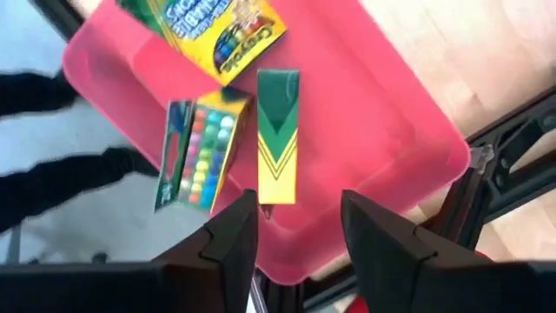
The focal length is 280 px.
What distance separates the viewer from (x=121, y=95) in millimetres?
224

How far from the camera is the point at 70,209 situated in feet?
4.38

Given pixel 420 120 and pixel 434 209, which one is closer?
pixel 420 120

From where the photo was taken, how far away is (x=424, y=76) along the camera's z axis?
24.3 cm

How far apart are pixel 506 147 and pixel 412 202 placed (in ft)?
0.31

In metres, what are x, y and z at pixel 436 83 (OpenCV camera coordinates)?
(0.139, -0.062, 0.244)

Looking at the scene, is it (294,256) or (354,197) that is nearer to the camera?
(354,197)

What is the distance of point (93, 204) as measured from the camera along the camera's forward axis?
1314 mm

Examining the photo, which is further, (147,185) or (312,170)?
(147,185)

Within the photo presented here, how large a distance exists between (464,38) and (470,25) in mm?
10

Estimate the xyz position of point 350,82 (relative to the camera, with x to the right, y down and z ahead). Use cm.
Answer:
(6.5, -6.3, 24.7)

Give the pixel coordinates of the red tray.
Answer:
[382, 130]

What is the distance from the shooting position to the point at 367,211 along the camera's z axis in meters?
0.08

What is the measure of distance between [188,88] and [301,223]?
17.3 centimetres

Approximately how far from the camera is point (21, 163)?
1290 mm

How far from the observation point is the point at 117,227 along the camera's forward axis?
1344 millimetres

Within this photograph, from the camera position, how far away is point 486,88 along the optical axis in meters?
0.24

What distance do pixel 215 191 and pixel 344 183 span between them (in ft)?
0.46
